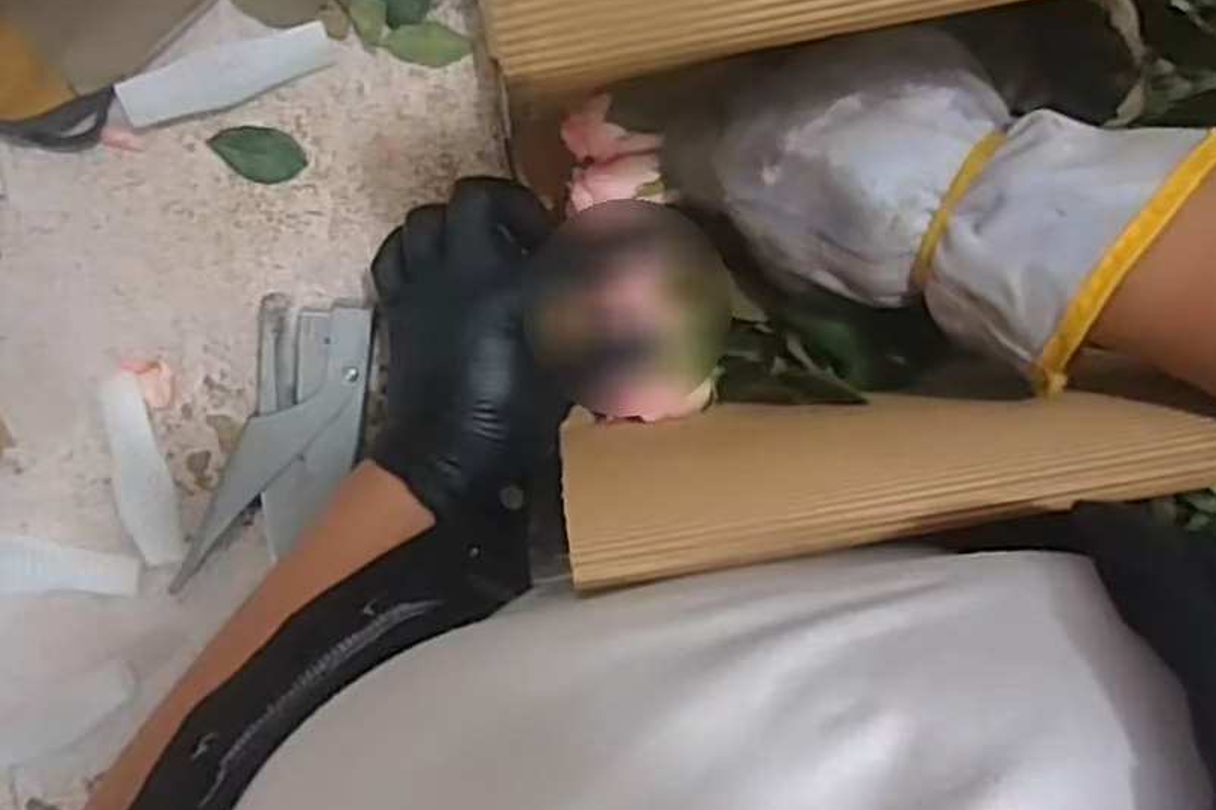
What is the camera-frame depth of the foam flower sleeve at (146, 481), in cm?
46.8
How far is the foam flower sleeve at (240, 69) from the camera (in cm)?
44.3
